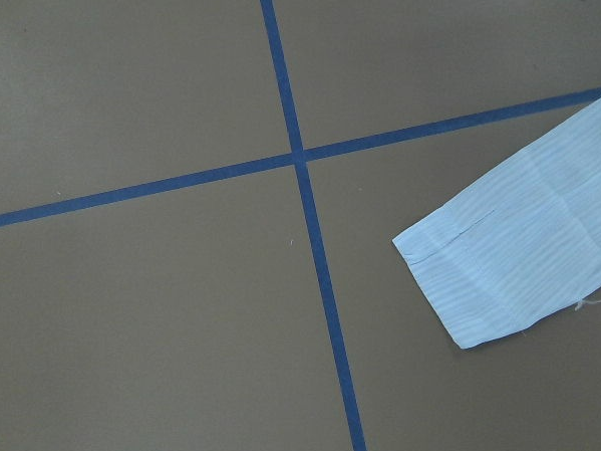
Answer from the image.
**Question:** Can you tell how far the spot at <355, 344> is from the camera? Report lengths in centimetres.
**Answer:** About 37.2 cm from the camera.

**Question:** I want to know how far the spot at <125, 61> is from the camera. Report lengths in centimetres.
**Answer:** 39.6 cm, roughly.

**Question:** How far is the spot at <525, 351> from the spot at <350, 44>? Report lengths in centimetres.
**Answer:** Somewhere around 28.5 cm.

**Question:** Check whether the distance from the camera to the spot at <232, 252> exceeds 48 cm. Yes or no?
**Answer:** no

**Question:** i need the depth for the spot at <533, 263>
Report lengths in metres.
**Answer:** 0.369 m from the camera.

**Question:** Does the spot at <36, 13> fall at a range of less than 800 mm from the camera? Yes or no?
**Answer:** yes

